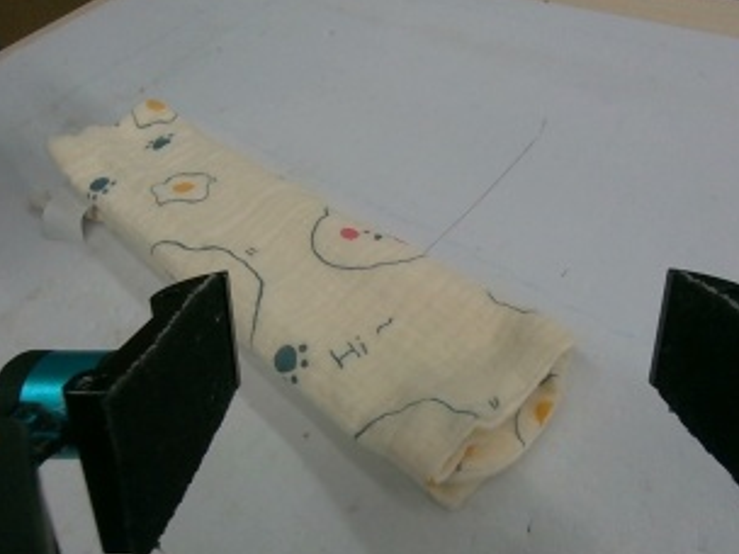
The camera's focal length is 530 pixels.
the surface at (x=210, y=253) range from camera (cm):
22.5
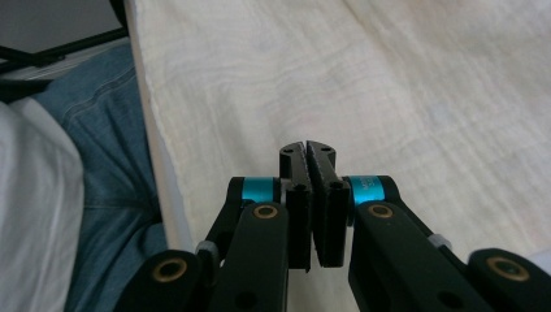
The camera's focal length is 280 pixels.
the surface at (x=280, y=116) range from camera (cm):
16.5
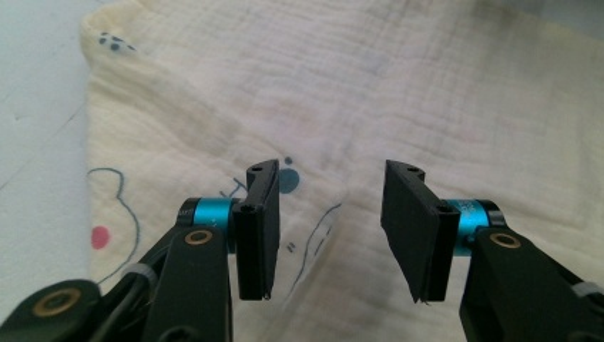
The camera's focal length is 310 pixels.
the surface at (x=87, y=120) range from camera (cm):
14.8
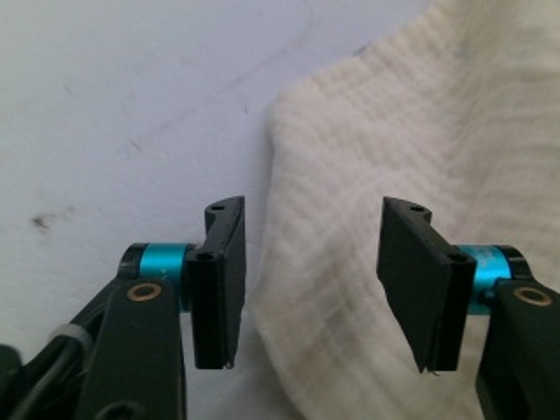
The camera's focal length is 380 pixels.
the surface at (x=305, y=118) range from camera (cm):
16.2
